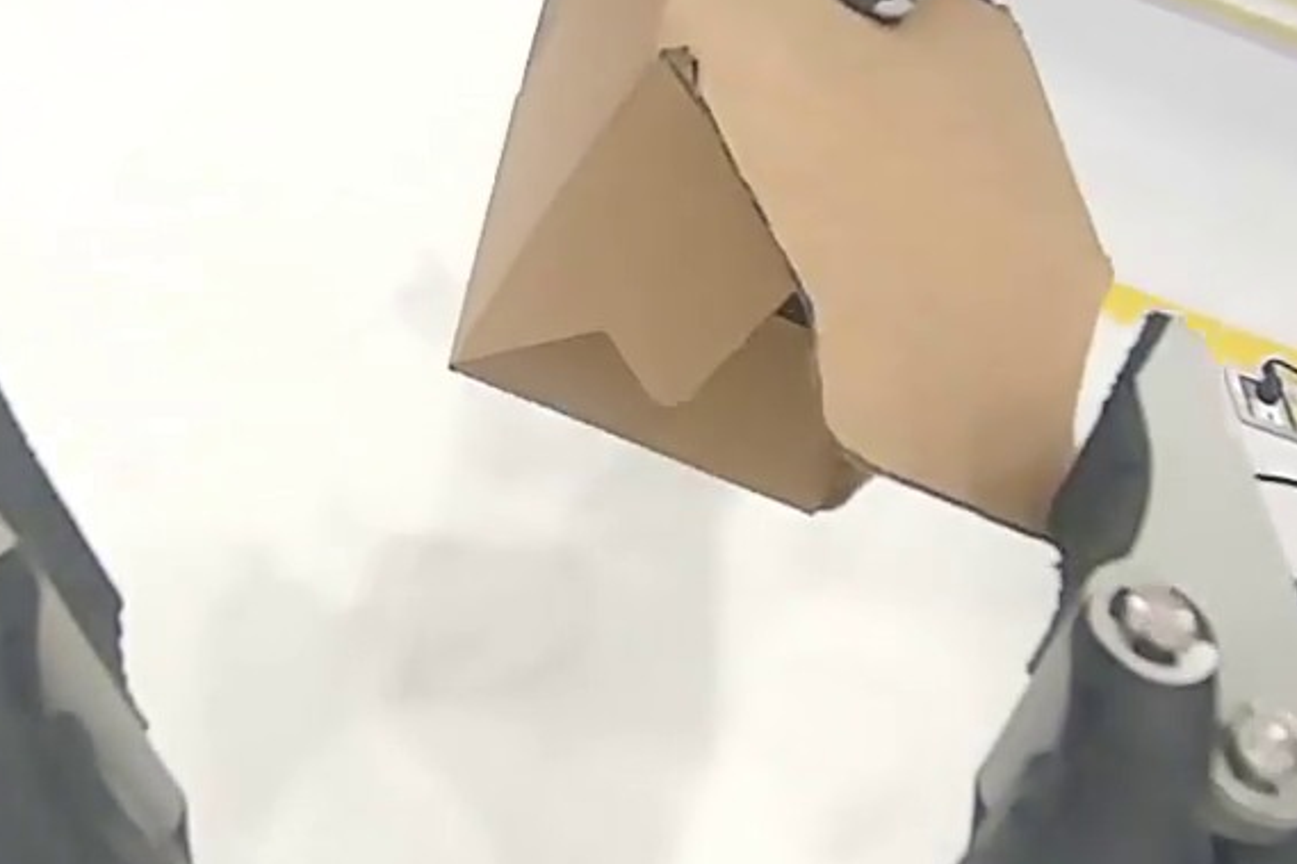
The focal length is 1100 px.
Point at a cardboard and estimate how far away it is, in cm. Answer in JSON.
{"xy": [787, 242], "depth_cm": 13.9}
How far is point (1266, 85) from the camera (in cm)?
263.1
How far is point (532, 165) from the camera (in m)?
0.19
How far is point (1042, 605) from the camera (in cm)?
41.5
